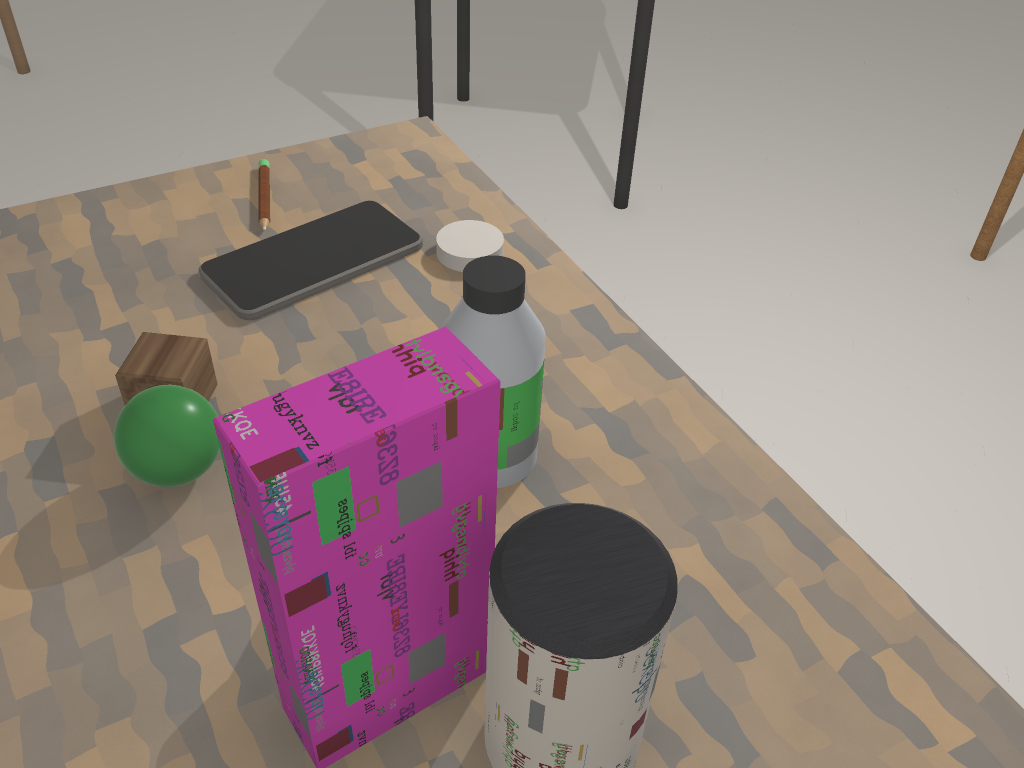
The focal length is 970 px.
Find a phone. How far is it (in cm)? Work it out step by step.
Position in the image: (308, 259)
Edge pixels: (217, 295), (405, 223)
Size in pixels = sqrt((405 - 217)**2 + (295 - 223)**2) = 201 px
Actual size ~ 14.4 cm
Depth = focal length * actual size / size in pixels = 970 * 14.4 / 201 = 69.5 cm
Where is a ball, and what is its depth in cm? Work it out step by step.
Position in the image: (166, 436)
Edge pixels: (167, 385), (167, 486)
Size in pixels = 486 - 385 = 101 px
Actual size ~ 5.2 cm
Depth = focal length * actual size / size in pixels = 970 * 5.2 / 101 = 49.9 cm
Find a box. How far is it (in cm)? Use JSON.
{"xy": [370, 534], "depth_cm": 33.0}
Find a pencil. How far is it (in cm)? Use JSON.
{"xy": [264, 194], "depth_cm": 72.2}
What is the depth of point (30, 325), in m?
0.61
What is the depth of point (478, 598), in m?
0.40
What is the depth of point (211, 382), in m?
0.57
